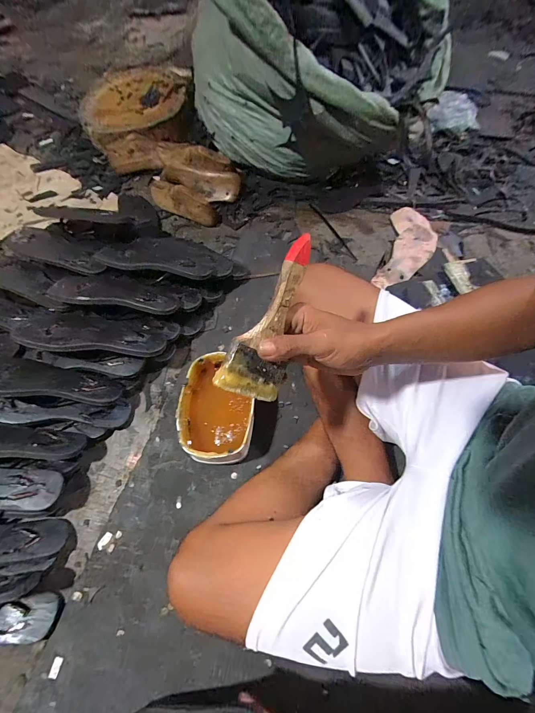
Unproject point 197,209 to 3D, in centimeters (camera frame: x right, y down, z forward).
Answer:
(-18.8, -39.0, 82.6)

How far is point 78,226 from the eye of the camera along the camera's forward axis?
2.454 feet

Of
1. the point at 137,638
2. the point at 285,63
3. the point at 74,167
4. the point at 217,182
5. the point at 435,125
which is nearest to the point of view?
the point at 137,638

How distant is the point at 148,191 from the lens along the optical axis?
35.56 inches

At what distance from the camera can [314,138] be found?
763mm

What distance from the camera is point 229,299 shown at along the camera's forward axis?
0.745 metres

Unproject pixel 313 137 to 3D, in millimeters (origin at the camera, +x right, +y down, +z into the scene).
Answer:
(113, -534, 759)

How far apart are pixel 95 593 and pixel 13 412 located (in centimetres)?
34.0

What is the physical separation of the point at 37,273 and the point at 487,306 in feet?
2.688

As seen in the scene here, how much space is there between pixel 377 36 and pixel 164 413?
3.028ft

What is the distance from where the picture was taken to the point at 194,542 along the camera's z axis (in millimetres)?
434

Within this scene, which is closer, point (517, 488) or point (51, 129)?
point (517, 488)

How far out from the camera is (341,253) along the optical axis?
814 millimetres

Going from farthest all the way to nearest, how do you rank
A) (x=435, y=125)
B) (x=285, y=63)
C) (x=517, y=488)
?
(x=435, y=125)
(x=285, y=63)
(x=517, y=488)

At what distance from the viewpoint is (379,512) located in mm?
409

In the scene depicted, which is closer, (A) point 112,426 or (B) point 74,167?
(A) point 112,426

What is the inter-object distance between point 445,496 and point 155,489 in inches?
18.69

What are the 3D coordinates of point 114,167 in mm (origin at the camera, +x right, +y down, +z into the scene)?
(-446, -551, 906)

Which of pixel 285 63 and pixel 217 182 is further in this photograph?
pixel 217 182

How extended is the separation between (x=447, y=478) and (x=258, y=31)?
78.9cm

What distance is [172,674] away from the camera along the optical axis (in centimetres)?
45.9

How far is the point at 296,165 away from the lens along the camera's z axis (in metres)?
0.845

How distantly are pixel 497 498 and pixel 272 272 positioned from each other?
631 mm
